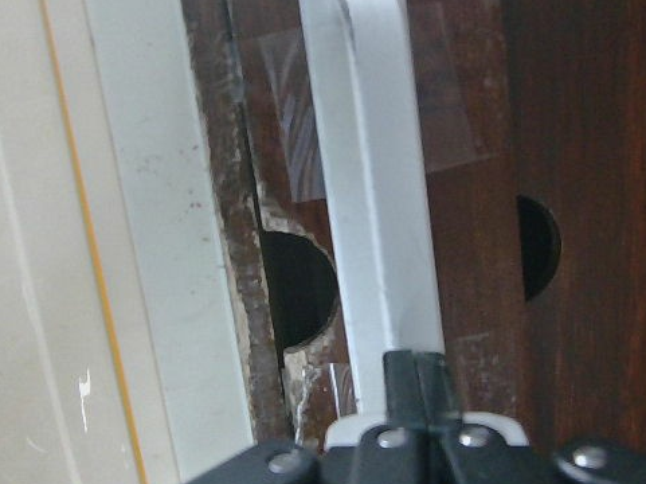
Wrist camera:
Give me the range from the camera to the surface at (345,226). Answer in meters. Digits only. 0.185
What depth does the camera see the surface at (363,23) at? Answer in meters. Digits only. 0.158
Depth reading at the surface at (97,274)? Answer in meters. Digits only. 0.207
Say the depth of the surface at (57,425). Answer in meters. Digits only. 0.218
Estimate the distance from the camera to the surface at (607,153). Answer in meters. Digits only. 0.203
Checking: how far is the surface at (498,16) from my camera right now? Answer in meters. Digits only. 0.189
Find the depth of the surface at (206,280). Answer in meters. Digits only. 0.208
How far off is the surface at (498,16) from the surface at (345,226)? Answer in meters. Digits only. 0.081
